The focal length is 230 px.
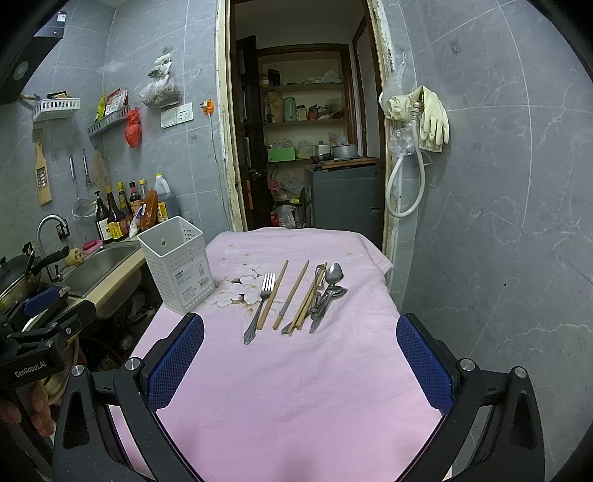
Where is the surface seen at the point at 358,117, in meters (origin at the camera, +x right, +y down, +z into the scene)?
(0.544, -1.204, 1.779)

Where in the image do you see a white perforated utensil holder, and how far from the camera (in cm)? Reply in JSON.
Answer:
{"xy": [178, 265], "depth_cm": 38.1}

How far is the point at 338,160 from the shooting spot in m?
1.348

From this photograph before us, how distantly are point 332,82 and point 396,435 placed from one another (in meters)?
2.348

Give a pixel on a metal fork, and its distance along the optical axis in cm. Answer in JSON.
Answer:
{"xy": [259, 300], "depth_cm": 44.3}

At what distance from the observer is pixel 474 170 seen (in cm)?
49.7

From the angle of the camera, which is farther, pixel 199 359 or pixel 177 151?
pixel 177 151

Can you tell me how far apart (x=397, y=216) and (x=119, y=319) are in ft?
4.258

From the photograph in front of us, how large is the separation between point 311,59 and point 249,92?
2.850 ft

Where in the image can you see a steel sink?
(100, 263)

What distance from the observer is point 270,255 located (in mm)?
606

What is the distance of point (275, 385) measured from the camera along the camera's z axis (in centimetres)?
27.1

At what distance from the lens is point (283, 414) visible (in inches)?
9.03

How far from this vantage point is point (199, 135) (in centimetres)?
84.4

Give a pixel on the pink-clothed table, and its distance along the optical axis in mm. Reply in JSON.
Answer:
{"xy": [297, 371], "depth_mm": 291}

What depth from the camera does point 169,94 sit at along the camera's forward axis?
0.689m

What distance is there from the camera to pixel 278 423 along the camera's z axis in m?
0.218

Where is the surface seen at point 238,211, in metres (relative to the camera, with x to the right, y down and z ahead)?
(-0.271, -0.174, 1.013)

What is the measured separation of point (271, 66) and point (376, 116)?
1225 mm

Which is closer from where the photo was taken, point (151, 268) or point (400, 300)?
point (151, 268)

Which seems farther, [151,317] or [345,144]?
[345,144]
